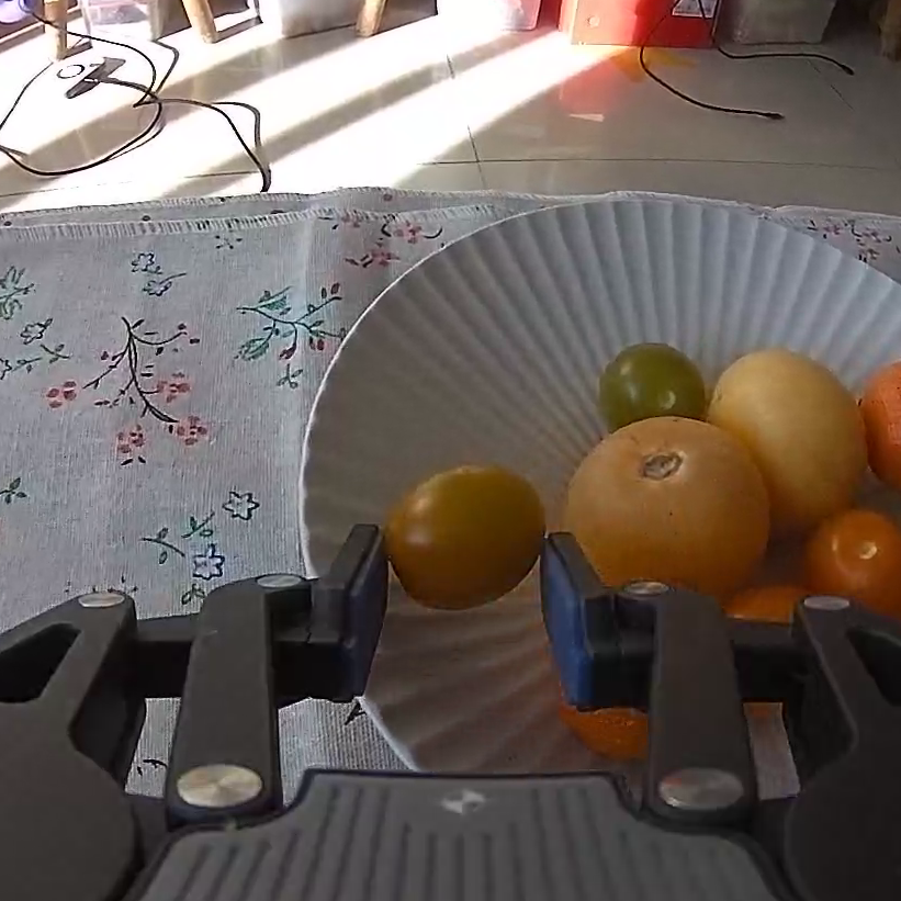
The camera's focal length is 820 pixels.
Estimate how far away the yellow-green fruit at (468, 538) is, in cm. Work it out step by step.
Physical size ≈ 2.6 cm
Edge pixels: (447, 470), (488, 603)
Apparent size = √((488 - 447)² + (603 - 470)²) = 139 px
Depth = focal length · physical size / apparent size = 820 · 2.6 / 139 = 15.3 cm
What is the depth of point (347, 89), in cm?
98.2
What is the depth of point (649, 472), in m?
0.185
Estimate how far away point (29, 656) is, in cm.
8.0
